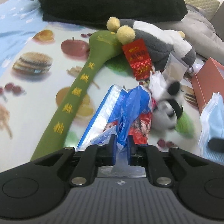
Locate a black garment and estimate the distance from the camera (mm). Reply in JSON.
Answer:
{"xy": [107, 1], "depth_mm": 393}

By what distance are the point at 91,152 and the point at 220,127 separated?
0.586ft

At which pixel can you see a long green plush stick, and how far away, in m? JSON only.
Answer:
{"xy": [77, 99], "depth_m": 0.238}

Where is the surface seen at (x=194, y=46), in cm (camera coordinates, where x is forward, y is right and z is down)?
(57.0, 40.2, -31.9)

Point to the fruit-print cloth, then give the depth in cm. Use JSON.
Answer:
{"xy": [32, 64], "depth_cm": 27.9}

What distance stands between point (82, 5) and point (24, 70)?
312 millimetres

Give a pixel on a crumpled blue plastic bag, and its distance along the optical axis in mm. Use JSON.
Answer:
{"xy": [132, 107], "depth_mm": 172}

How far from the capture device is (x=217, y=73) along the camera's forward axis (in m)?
0.326

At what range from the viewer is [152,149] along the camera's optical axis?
98mm

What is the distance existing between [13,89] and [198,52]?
0.796 m

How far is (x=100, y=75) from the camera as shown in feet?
1.074

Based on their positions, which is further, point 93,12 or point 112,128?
point 93,12

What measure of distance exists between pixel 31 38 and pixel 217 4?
2.188 metres

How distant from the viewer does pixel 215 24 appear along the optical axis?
1.364 meters

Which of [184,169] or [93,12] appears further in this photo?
[93,12]

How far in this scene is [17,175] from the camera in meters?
0.057

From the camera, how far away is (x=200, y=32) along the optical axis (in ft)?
1.750

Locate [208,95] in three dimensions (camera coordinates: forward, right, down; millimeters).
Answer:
(346, 278, -45)

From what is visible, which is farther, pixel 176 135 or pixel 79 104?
pixel 176 135

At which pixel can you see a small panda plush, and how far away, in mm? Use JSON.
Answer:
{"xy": [168, 109], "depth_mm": 243}

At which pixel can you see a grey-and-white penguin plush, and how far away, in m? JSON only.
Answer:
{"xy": [160, 39], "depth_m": 0.332}

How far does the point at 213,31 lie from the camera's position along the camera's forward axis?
3.376 ft

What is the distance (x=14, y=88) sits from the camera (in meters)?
0.233
